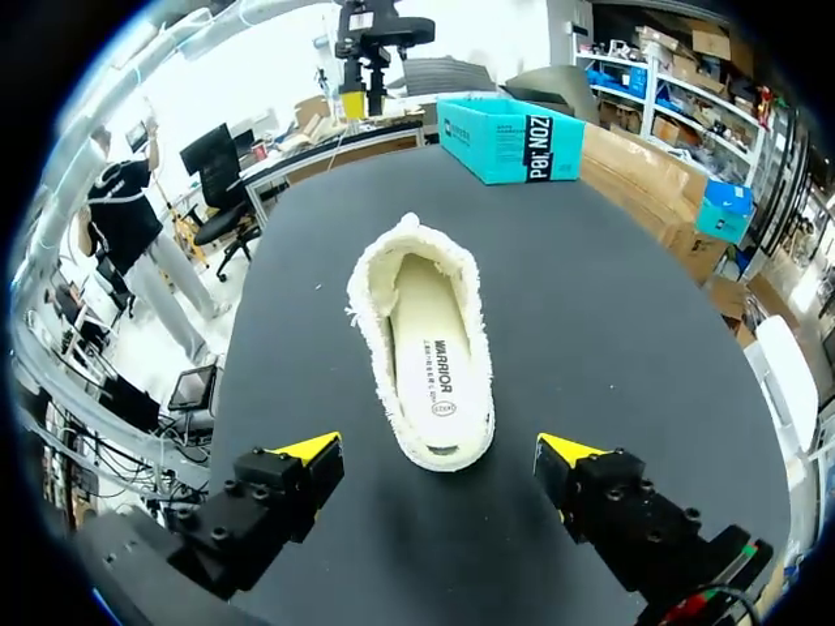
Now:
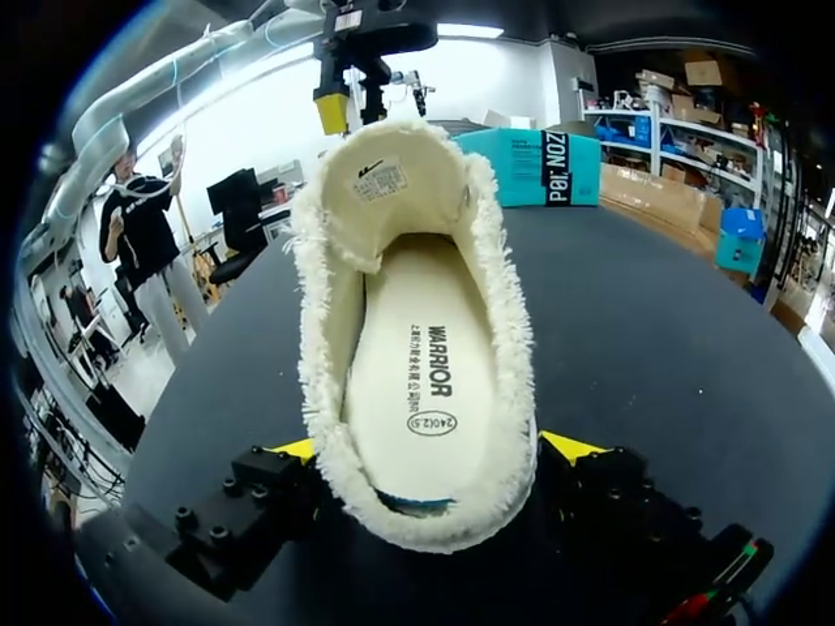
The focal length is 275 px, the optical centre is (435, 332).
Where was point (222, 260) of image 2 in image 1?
[204, 220]
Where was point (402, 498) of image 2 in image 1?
[434, 446]
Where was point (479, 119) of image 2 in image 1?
[463, 57]
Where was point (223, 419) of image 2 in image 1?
[295, 410]
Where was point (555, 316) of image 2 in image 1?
[517, 320]
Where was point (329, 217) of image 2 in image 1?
[373, 294]
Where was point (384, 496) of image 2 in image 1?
[426, 448]
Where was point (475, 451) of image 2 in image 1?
[463, 425]
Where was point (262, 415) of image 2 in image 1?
[327, 404]
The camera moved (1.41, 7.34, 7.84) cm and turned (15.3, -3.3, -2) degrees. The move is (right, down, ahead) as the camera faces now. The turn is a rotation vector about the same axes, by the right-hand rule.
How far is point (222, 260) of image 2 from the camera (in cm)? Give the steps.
Match in image 1: (204, 220)
Lens distortion: too large to triangulate
Depth ~ 183.4 cm
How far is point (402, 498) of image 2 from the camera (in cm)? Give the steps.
Match in image 1: (434, 446)
Lens distortion: too large to triangulate
Depth ~ 6.4 cm
